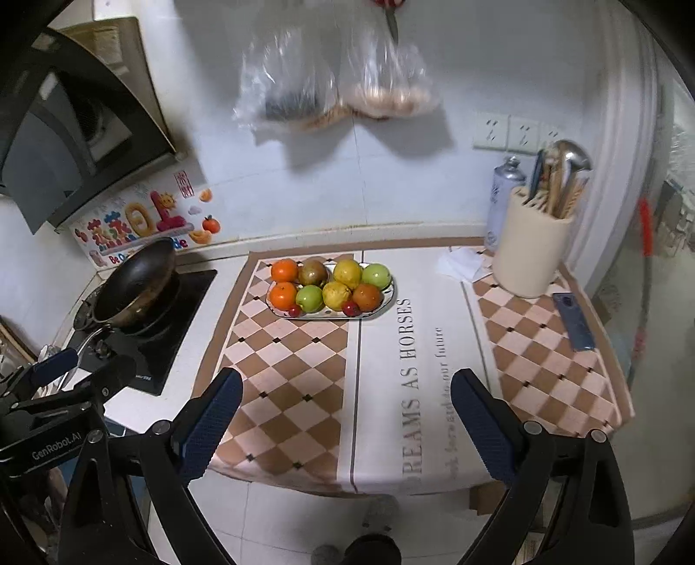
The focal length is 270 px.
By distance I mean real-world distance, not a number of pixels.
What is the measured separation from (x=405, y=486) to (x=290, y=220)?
66.2 cm

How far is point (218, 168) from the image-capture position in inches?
22.65

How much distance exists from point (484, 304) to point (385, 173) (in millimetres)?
370

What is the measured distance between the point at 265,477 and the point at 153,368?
381mm

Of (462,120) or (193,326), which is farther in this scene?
(193,326)

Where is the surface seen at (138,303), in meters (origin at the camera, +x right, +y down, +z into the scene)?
(-0.466, 0.018, 0.472)

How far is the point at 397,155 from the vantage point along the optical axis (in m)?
0.544

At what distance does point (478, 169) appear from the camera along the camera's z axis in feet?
1.772

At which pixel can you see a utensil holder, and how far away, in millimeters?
(530,257), 438 millimeters

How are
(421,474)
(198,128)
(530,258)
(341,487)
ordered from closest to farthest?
(421,474)
(341,487)
(530,258)
(198,128)

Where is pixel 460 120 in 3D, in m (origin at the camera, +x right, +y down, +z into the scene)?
(0.251, -0.382, 0.459)

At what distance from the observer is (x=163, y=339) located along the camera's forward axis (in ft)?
1.874

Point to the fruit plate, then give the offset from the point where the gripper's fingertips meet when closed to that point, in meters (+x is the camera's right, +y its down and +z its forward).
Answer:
(388, 297), offset (0.084, -0.031, 0.411)

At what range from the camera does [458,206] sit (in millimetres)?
623

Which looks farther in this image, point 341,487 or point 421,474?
point 341,487

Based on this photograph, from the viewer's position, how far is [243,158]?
0.558 metres

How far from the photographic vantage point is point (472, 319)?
0.495 m

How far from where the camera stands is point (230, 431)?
0.400 meters

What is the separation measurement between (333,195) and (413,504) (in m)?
1.165
